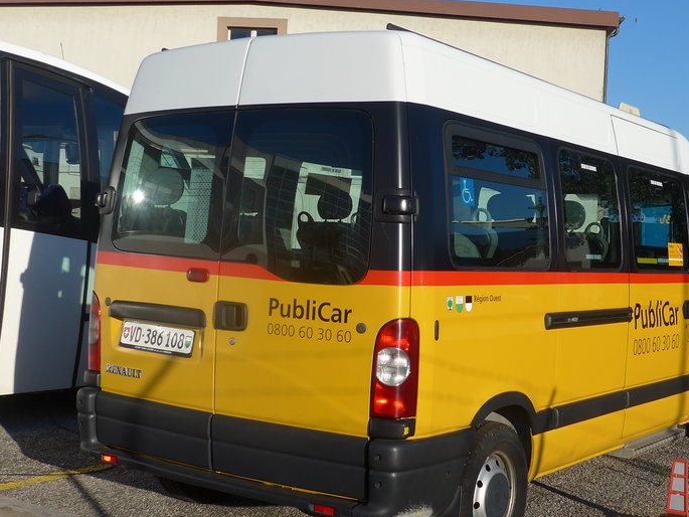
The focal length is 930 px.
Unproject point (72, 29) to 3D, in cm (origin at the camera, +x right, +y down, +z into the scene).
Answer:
(-690, -582, 2351)

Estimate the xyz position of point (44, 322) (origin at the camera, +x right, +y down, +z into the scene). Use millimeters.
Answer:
(-2430, 515, 7590)

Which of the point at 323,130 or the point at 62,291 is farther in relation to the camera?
the point at 62,291

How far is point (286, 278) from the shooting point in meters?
4.40

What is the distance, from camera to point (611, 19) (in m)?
21.8

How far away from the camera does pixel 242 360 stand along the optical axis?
4.53m

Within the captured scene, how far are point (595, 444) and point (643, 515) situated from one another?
1.81 feet

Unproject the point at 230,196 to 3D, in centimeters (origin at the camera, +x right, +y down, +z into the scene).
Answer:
(-57, -31, 463)

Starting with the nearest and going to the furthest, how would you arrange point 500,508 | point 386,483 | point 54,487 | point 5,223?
point 386,483 < point 500,508 < point 54,487 < point 5,223

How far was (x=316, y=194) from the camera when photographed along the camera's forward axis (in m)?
4.39

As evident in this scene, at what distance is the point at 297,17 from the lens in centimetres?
2277

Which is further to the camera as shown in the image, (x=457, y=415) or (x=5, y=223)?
(x=5, y=223)

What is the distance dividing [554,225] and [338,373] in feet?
5.75

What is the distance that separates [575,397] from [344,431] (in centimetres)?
186

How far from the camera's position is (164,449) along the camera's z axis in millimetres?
4756

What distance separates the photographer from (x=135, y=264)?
4.98 m

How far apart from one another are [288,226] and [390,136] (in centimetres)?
66

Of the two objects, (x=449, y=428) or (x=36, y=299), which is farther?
(x=36, y=299)

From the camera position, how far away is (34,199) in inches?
297

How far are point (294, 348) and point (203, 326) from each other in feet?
1.85

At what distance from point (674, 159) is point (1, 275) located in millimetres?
5323

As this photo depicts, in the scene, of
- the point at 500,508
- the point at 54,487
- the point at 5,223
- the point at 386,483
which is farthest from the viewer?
the point at 5,223

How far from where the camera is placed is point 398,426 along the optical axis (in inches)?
162
